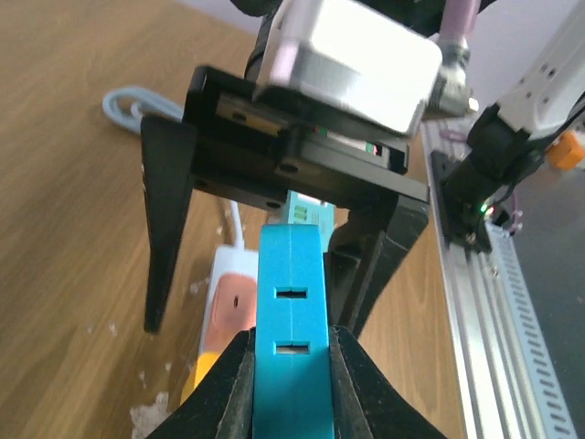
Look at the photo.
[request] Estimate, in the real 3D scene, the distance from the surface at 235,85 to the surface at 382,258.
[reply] Approximately 9.5 centimeters.
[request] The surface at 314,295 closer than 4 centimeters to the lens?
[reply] no
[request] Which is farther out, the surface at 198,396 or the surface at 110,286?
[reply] The surface at 110,286 is the more distant one.
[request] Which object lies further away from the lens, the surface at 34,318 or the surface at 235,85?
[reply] The surface at 34,318, I'd say.
